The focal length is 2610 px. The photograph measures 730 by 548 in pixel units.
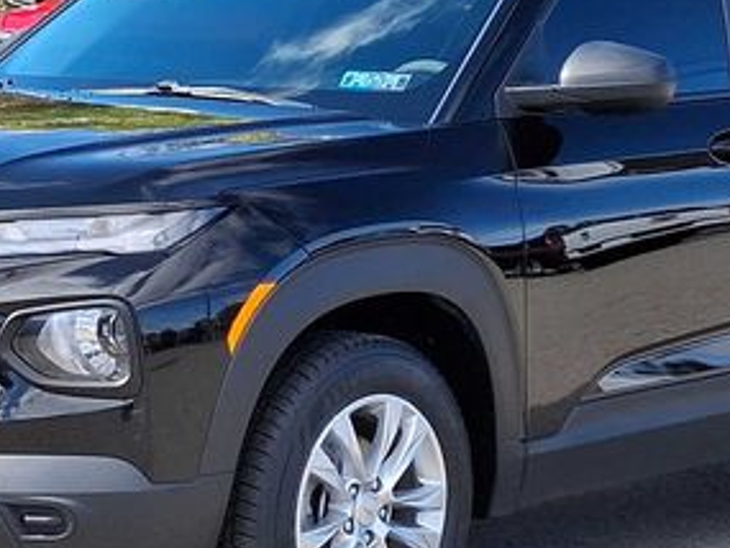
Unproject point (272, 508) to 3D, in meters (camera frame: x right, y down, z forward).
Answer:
(-0.20, 0.50, 5.57)

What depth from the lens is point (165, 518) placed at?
5392mm

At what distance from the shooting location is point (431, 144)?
6.06m

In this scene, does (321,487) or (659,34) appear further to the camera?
(659,34)

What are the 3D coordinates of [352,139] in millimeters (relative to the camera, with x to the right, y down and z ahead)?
(-29, -305, 5928)

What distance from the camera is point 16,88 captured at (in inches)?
267

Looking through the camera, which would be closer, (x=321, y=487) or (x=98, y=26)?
(x=321, y=487)

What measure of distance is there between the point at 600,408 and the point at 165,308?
1.49 meters

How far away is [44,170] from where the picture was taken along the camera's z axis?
5.50 m

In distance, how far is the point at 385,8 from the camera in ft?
21.6

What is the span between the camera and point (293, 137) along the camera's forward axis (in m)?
5.89

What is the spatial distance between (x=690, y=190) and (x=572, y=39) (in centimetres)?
49

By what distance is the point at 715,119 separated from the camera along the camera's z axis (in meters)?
6.86

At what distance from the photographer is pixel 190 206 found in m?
5.48

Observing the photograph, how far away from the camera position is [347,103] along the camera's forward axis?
20.6ft

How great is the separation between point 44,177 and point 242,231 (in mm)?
429

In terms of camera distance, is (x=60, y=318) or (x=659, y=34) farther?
(x=659, y=34)

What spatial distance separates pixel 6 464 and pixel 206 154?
2.70ft

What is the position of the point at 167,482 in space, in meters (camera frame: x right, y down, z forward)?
(-0.41, 0.43, 5.38)

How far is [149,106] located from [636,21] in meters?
1.37

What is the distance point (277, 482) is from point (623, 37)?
1.81m
